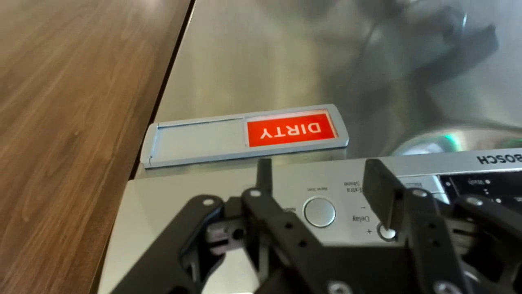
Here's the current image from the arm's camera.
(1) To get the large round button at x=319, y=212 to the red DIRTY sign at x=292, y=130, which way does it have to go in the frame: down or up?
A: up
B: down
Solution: A
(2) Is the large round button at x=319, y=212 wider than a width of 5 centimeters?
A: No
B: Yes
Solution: A
